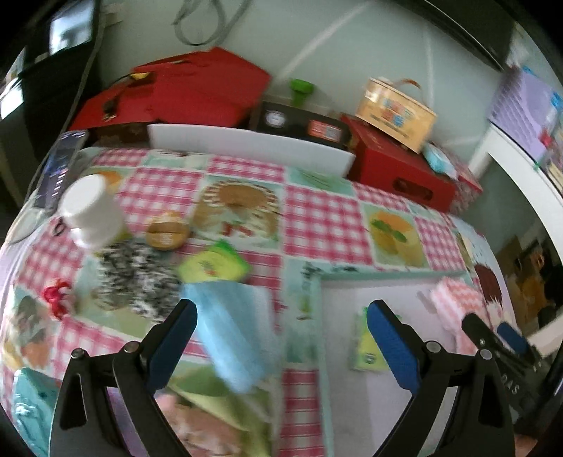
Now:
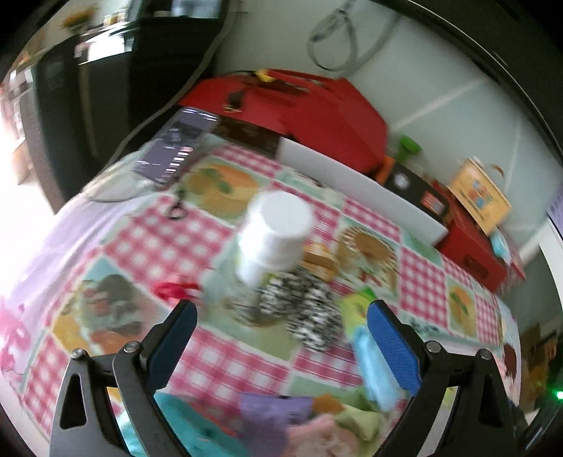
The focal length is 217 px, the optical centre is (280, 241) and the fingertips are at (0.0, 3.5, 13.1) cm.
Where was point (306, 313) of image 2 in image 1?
[139, 284]
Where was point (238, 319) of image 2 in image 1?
[102, 305]
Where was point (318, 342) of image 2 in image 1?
[152, 312]
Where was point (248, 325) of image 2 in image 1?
[109, 309]
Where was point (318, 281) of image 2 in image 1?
[141, 247]
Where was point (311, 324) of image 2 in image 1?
[142, 294]
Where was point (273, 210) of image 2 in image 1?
[70, 195]
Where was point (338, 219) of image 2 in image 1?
[199, 180]
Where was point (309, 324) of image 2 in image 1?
[141, 294]
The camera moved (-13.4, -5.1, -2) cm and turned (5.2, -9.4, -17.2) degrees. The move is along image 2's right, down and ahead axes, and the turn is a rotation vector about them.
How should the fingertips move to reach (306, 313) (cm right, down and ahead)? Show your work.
In image 1: (139, 284)
Lens distortion: too large to triangulate
Estimated depth ≈ 20.0 cm
Right of the camera ≈ 2.5 cm
Down from the camera ≈ 6.9 cm
From the fingertips = (right, down, depth) - fingertips = (2.5, 6.9, 20.0) - (0.0, 3.5, 13.1) = (2.5, 3.4, 6.9) cm
Would the fingertips close on that exact spot? no
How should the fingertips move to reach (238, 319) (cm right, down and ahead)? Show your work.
In image 1: (102, 305)
Lens distortion: too large to triangulate
Estimated depth ≈ 20.9 cm
Right of the camera ≈ -4.3 cm
Down from the camera ≈ 7.9 cm
From the fingertips = (right, down, depth) - fingertips = (-4.3, 7.9, 20.9) - (0.0, 3.5, 13.1) = (-4.3, 4.4, 7.8) cm
Would the fingertips close on that exact spot? no
